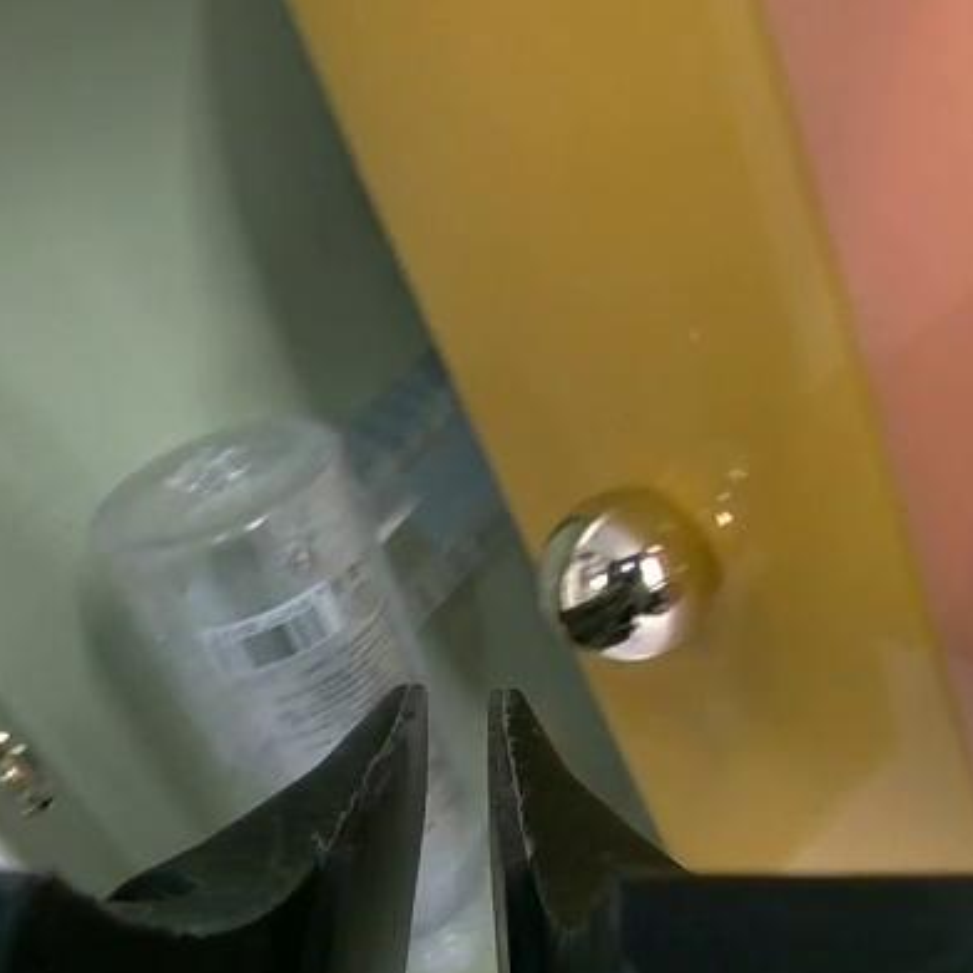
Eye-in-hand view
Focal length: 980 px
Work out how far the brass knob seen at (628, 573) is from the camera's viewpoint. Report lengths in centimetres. 12.1 centimetres
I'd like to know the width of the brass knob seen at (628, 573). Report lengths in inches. 0.9 inches
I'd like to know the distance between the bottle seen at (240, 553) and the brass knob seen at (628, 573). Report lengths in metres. 0.058 metres
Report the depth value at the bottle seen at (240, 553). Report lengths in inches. 5.6 inches
